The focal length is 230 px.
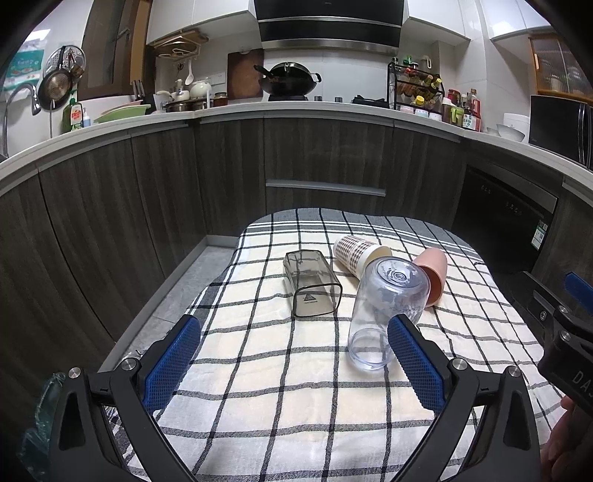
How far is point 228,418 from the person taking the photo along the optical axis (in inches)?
6.96

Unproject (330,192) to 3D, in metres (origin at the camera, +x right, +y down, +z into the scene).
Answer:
(0.173, -0.283, 1.060)

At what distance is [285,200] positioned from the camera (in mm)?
1121

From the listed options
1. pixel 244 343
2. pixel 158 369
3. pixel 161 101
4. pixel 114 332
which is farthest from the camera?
pixel 161 101

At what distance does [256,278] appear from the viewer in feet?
1.241

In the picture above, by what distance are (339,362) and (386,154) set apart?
0.954 m

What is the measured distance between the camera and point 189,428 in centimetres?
15.9

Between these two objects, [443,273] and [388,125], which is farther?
[388,125]

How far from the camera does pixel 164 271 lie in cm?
93.6

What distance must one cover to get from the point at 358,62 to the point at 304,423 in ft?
5.670

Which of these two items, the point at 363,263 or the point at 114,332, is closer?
the point at 363,263

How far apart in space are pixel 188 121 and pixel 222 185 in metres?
0.398

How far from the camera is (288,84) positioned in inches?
37.94

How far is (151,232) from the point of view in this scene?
0.817m

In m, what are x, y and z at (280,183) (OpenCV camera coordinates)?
(-0.068, -0.331, 1.076)

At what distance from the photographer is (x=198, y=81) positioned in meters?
1.141

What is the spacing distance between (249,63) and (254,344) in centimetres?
169.2

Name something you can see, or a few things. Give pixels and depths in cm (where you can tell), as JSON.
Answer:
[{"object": "checked cloth", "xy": [282, 389], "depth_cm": 21.4}, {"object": "clear plastic cup", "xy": [385, 311]}, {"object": "smoky square cup", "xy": [311, 283], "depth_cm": 28.7}, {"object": "patterned paper cup", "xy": [357, 253], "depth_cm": 35.3}, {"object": "floor", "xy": [177, 292], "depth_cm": 100.7}, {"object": "pink cup", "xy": [433, 274], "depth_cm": 29.7}]
